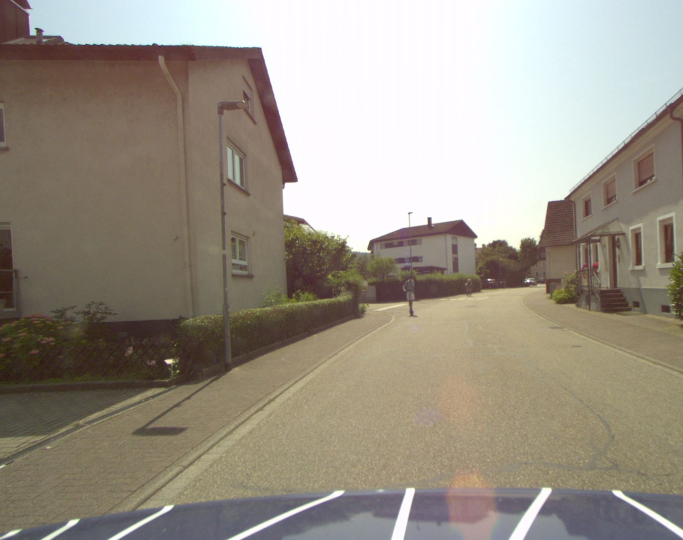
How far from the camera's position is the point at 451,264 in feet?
204

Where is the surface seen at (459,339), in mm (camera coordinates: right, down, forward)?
(3375, 1946, 10790)

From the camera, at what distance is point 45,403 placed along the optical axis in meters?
6.80

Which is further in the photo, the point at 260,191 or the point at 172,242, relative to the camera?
the point at 260,191

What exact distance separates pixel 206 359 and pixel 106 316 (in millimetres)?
4096

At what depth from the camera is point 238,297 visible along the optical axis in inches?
502

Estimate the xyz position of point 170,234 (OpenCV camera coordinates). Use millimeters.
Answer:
(-4008, -828, 10783)

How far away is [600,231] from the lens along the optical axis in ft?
47.4

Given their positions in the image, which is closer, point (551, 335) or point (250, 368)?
point (250, 368)

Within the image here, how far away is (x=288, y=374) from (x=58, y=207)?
6.82 metres

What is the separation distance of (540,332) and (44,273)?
12.7 m

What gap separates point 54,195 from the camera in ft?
34.4

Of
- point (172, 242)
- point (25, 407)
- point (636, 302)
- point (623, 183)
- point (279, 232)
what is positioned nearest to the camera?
point (25, 407)

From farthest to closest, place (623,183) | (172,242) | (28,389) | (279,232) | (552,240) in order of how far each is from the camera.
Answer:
1. (552,240)
2. (279,232)
3. (623,183)
4. (172,242)
5. (28,389)

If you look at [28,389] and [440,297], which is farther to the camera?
[440,297]

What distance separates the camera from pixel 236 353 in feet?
27.4

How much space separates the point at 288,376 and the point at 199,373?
4.79 feet

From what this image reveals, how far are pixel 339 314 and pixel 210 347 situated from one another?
336 inches

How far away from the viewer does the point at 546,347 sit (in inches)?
352

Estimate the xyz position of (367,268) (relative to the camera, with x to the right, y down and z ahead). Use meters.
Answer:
(3.04, -0.15, 40.97)

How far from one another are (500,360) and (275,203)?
12.4 meters

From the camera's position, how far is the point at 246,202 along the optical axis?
1404 centimetres

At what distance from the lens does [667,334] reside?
8723mm
